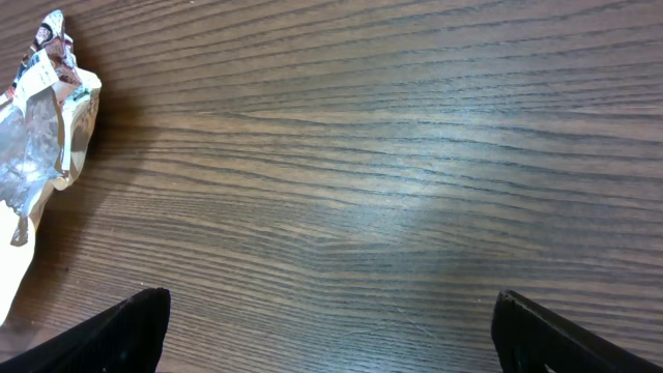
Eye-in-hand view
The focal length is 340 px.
Taken left-right from the claw, the packet is located 180 mm to the left.
The remaining forward travel before the fingers are even with the packet is 143 mm.
In the gripper's frame, the packet sits relative to its pointing line, up or down, at 31 mm up.
